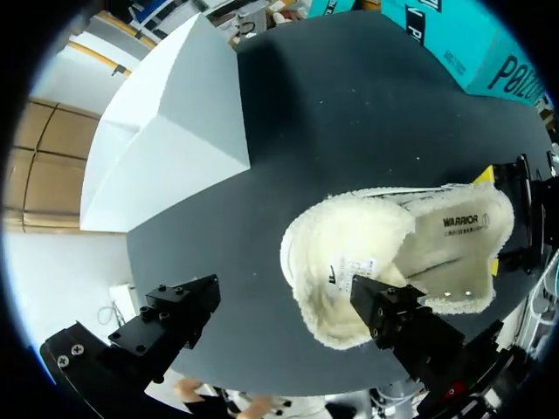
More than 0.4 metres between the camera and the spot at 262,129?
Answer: no
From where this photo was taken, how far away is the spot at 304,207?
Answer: 0.198 metres
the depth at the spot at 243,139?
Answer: 0.221 metres
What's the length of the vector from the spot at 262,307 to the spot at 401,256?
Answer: 0.167 metres
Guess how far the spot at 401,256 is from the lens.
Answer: 0.156 metres
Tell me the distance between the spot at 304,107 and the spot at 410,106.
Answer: 0.145 metres
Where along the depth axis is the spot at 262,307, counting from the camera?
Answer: 0.203 metres
